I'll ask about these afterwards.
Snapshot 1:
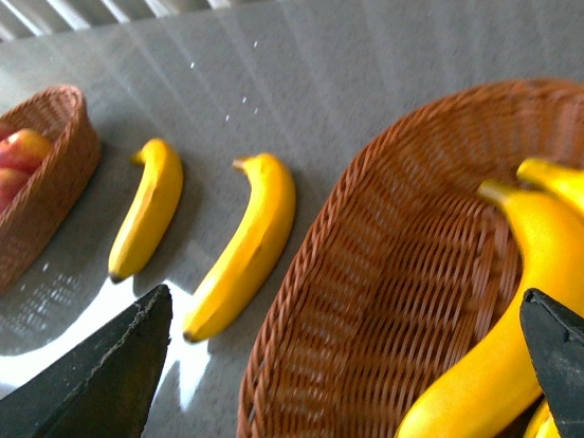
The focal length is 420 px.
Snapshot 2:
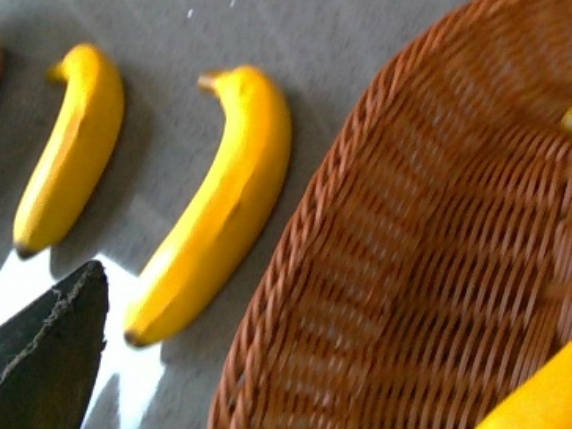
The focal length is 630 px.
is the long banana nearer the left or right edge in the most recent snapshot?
left
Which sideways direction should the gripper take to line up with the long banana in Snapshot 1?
left
